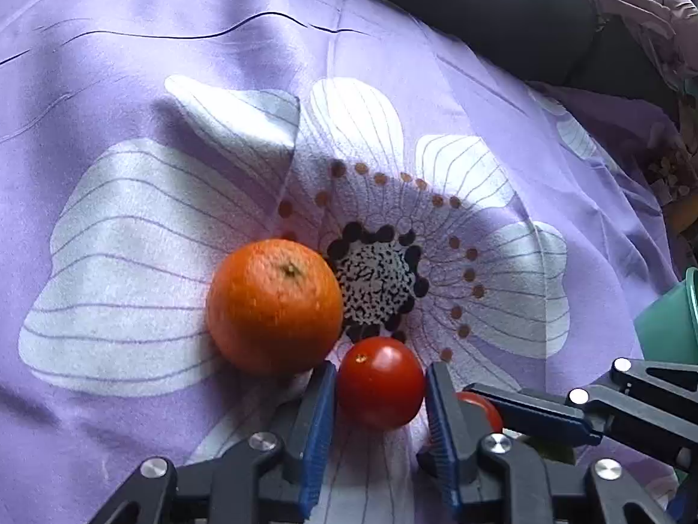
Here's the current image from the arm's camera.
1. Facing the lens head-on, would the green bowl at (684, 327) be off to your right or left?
left
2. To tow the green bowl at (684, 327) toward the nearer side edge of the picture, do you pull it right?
yes
